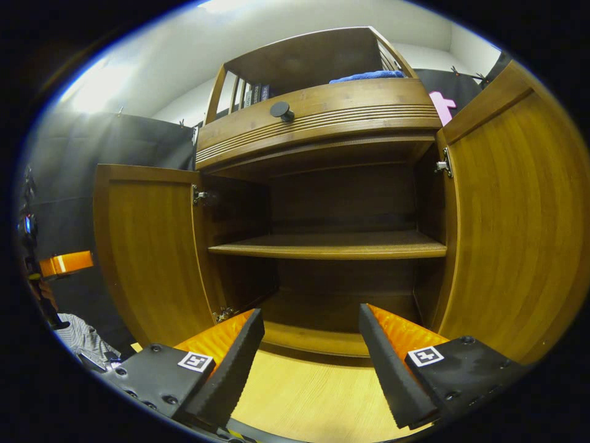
How far off is the point at x=216, y=318 from whoever took this picture? Give it in cm. Roughly is fine. Number only. 46
Looking at this photo, what's the depth of the point at x=188, y=309? Give it in cm. Roughly is fine. Number only. 39
I'd like the distance from the camera to the point at x=160, y=263. Give it in cm. Roughly is fine. Number only. 35
